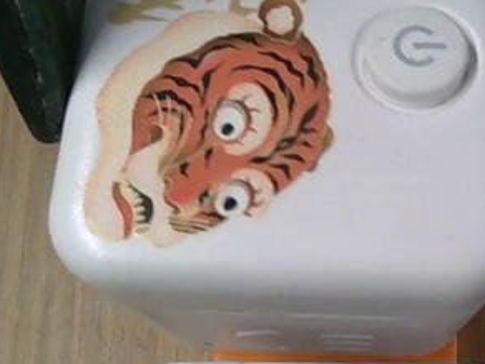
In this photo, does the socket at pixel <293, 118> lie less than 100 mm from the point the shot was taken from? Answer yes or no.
yes
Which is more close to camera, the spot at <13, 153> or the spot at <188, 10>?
the spot at <188, 10>
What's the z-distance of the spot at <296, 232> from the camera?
72 mm
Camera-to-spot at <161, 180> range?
77 mm
